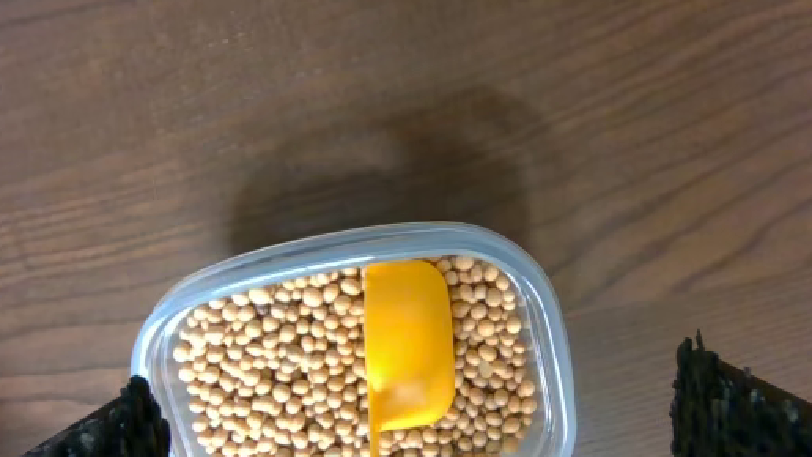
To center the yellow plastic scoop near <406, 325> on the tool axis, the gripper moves 0.002 m to the right and 0.037 m down.
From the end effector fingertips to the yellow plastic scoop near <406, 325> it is 0.090 m.
